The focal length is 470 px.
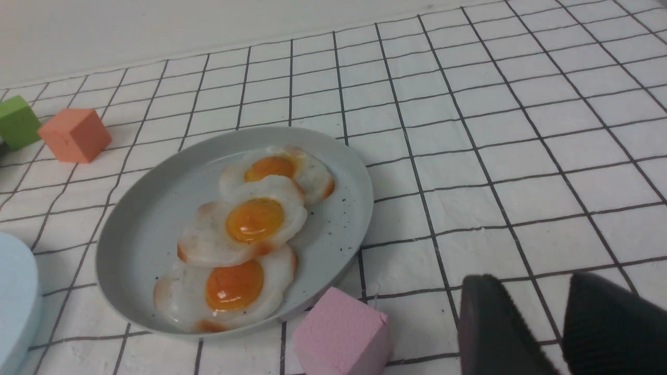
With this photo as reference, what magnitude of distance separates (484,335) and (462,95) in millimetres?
342

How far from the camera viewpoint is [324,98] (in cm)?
43.8

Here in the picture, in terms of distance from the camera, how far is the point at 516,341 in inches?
3.33

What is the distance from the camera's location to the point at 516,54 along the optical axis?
0.43m

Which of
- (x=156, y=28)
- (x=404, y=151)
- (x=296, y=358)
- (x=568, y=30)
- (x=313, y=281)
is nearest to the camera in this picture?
(x=296, y=358)

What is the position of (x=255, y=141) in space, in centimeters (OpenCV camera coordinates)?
(-7.2, -4.5, 38.6)

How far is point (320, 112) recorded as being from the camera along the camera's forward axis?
1.384ft

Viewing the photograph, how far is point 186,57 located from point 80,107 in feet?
0.42

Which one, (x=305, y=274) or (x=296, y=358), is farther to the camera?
(x=305, y=274)

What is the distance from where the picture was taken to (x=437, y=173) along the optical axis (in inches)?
13.31

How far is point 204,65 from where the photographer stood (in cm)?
53.0

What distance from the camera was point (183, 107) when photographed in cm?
47.1

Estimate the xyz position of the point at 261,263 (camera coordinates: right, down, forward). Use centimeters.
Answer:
(-5.1, 4.2, 29.4)

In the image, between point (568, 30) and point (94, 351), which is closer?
point (94, 351)

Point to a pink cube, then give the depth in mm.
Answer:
(341, 334), 212 mm

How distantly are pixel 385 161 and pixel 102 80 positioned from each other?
37.7cm

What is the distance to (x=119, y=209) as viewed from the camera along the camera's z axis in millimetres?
341

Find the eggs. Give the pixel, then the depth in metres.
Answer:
(255, 219), 0.305 metres

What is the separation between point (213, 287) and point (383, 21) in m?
0.37
